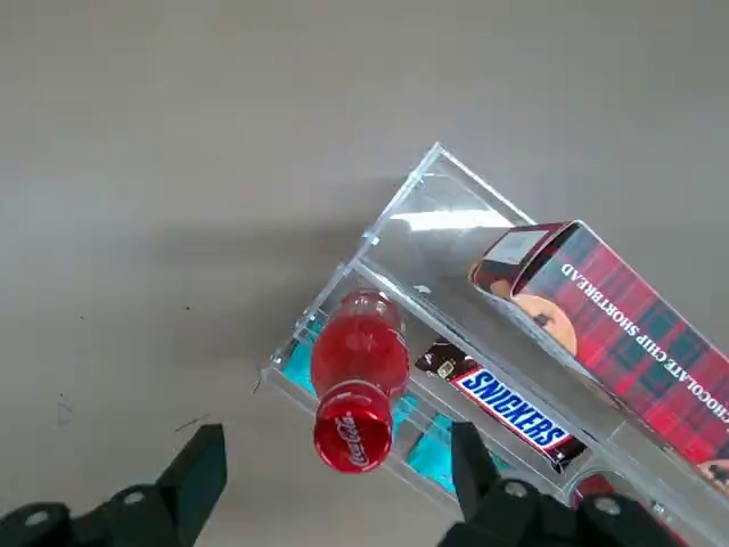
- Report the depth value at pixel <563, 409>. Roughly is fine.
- around 28 centimeters
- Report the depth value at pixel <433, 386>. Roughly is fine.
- around 40 centimeters
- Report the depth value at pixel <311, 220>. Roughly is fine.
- around 40 centimeters
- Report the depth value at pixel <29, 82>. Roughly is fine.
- around 39 centimeters
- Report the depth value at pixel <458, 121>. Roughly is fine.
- around 39 centimeters
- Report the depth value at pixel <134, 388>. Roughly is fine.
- around 43 centimeters
